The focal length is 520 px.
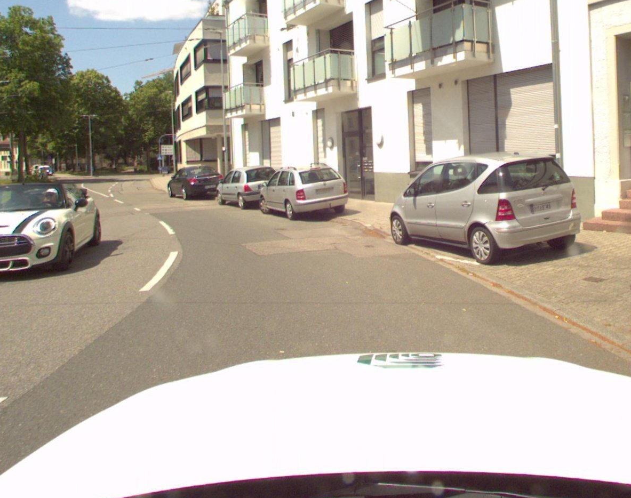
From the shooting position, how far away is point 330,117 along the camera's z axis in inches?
739

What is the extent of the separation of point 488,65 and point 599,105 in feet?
10.2

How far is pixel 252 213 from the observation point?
17072 mm

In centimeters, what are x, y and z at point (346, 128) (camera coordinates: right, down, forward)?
(118, -435, 1861)

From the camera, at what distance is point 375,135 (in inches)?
640

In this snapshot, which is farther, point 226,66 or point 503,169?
point 226,66

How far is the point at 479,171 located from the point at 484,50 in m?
5.34

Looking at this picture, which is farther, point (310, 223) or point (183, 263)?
point (310, 223)

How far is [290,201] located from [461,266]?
7596 mm

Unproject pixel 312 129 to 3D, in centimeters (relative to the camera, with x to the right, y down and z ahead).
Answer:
(-6, -467, 2019)

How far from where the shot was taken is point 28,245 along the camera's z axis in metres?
8.61

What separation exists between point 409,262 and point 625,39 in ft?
20.3

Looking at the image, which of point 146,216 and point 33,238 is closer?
point 33,238

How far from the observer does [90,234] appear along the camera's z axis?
10.9 meters

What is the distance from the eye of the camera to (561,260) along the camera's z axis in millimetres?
7013

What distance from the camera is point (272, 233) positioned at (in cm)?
1188

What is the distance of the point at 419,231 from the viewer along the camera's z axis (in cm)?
915

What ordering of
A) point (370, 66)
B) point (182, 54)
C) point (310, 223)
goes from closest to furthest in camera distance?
point (310, 223), point (370, 66), point (182, 54)

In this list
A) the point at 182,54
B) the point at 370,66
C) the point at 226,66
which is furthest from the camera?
the point at 182,54

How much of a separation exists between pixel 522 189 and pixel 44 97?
56.4 metres

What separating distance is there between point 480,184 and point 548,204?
40.5 inches

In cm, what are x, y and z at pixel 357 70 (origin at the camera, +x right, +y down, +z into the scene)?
(140, -590, 1671)

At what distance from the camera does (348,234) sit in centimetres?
1123
